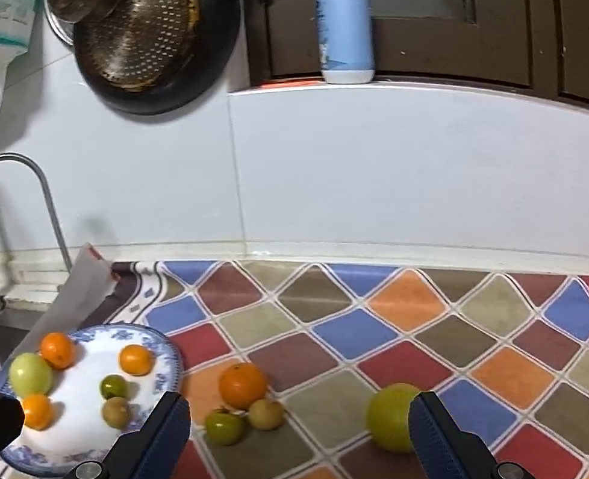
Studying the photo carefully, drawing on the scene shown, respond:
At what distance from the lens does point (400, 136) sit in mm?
389

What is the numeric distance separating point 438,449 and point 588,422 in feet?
0.93

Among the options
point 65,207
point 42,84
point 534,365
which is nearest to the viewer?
point 534,365

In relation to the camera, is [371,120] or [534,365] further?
[371,120]

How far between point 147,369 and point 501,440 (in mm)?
329

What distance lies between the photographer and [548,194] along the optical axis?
14.65 inches

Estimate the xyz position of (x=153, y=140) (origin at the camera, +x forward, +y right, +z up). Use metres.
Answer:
(0.444, -0.179, 0.132)

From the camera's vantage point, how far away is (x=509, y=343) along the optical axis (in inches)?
13.28

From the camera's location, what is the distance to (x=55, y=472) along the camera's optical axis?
0.20m

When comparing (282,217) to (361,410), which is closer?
(361,410)

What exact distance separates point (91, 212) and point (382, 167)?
1.368ft

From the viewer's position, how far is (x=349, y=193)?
1.399 ft

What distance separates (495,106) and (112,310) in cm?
53.6

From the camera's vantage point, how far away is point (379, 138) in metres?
0.40

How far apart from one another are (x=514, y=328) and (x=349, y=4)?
402 millimetres

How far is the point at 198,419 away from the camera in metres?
0.28

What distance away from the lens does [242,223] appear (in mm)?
467

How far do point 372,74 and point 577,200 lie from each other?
29.3cm

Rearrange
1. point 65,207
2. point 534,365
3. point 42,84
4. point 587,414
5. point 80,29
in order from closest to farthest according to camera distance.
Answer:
point 587,414 < point 534,365 < point 80,29 < point 42,84 < point 65,207

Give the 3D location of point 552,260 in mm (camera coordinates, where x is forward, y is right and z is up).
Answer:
(393, 330, -15)

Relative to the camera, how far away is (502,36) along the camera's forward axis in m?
0.37

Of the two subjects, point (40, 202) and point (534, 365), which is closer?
point (534, 365)

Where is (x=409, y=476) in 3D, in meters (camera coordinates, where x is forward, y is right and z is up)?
(0.215, 0.083, -0.165)
